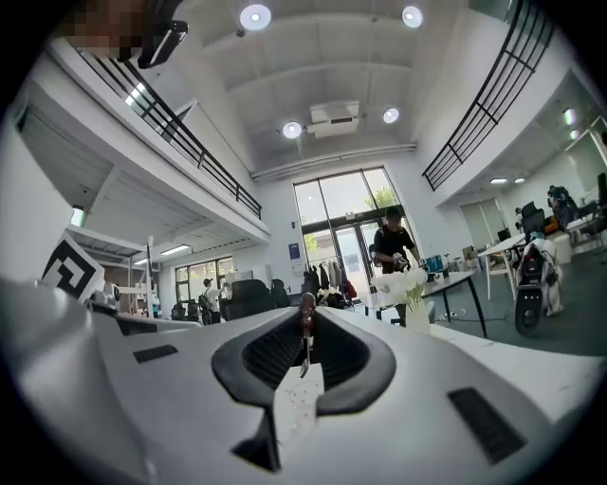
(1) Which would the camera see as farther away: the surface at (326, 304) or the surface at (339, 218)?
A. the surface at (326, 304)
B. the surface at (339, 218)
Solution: B.
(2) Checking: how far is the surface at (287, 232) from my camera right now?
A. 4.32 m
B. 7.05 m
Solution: A.
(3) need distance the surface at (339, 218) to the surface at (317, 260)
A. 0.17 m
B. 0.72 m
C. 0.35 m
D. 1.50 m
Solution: D.
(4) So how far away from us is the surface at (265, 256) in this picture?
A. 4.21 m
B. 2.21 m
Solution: A.
